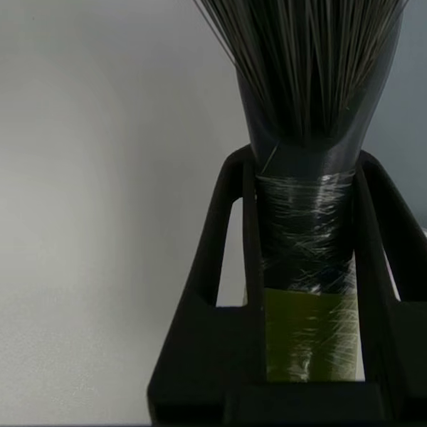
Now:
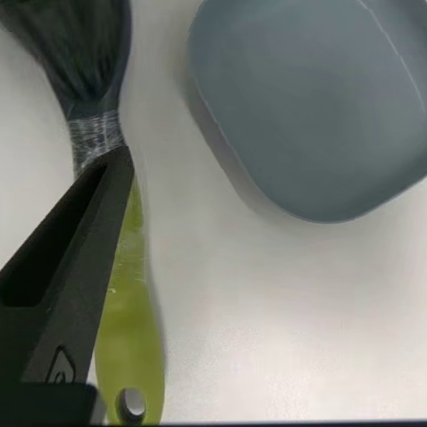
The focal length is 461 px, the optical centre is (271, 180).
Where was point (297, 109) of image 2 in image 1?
[398, 104]
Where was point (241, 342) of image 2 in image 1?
hidden
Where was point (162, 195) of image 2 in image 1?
hidden
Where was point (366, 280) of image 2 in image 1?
out of view
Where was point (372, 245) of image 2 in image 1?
out of view
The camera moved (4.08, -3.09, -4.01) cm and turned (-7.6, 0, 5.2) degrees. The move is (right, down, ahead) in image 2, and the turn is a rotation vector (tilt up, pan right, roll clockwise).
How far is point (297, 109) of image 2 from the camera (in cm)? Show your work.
Same point in image 1: (398, 104)
Lens distortion: small
Corrected for the turn = (398, 104) rotated by (7.6, 0, -5.2) degrees = (392, 28)
Disparity in x = 392 − 297 = 95 px
Pixels from centre = 392 − 271 = 121 px
Depth = (focal length × move right − pixels from centre × move ahead) / disparity = (461 × 4.08 − 121 × (-4.01)) / 95 = (1880.88 − (-485.21)) / 95 = 2366.09 / 95 = 24.9 cm
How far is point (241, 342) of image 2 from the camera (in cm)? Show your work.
Same point in image 1: hidden, so can't triangulate
Estimated depth ≈ 22.8 cm
